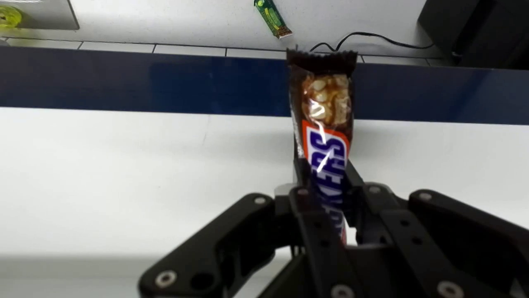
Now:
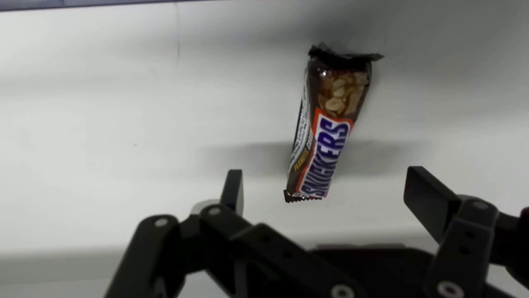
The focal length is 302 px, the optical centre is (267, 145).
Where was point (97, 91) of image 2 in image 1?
[141, 154]
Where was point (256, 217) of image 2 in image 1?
hidden
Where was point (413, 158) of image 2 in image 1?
hidden
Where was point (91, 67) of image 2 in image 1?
[141, 141]
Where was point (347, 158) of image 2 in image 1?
hidden
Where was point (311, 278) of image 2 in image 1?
on the gripper
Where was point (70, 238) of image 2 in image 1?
[86, 246]
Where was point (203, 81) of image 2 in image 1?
[218, 154]
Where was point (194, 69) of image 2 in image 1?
[214, 148]
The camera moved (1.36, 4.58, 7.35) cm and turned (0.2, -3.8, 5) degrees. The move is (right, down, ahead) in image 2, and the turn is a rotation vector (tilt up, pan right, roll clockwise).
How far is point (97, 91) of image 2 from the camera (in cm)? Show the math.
In image 1: (141, 154)
Lens distortion: small
With the camera's turn undone = (141, 154) rotated by (-0.2, 3.8, -5) degrees = (165, 165)
Shift in y = 165 − 91 = 74 px
Pixels from centre = 165 − 145 = 20 px
Depth = (focal length × move down − pixels from centre × move ahead) ÷ shift = (302 × 4.58 − 20 × 7.35) ÷ 74 = (1383.16 − 147) ÷ 74 = 1236.16 ÷ 74 = 16.7 cm
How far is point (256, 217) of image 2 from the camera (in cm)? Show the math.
In image 1: hidden, so can't triangulate
Estimated depth ≈ 27.0 cm
